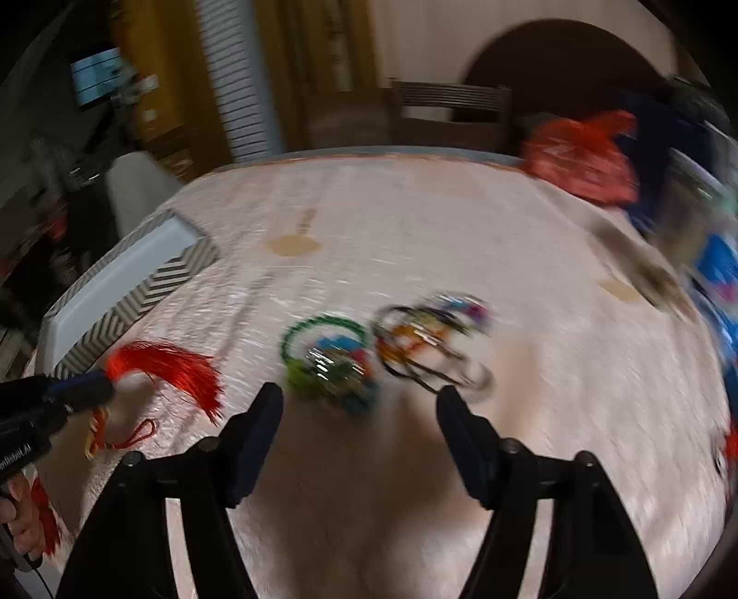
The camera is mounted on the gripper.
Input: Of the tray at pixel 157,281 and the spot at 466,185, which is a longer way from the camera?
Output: The spot at 466,185
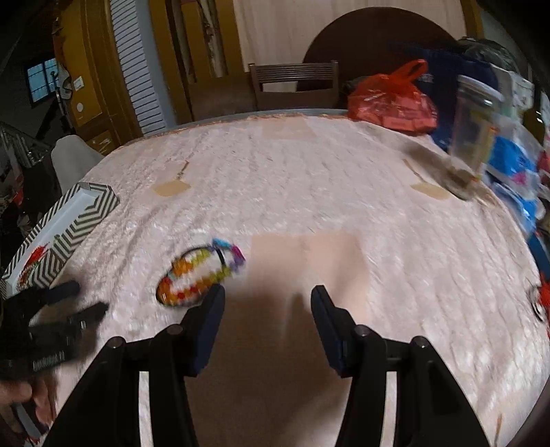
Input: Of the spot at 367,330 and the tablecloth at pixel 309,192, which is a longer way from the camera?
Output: The tablecloth at pixel 309,192
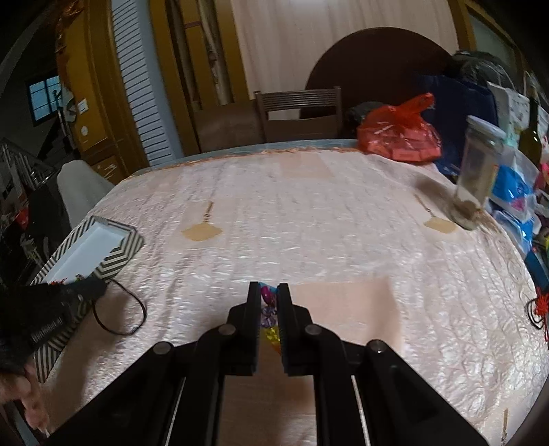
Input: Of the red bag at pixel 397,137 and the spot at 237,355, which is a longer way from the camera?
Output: The red bag at pixel 397,137
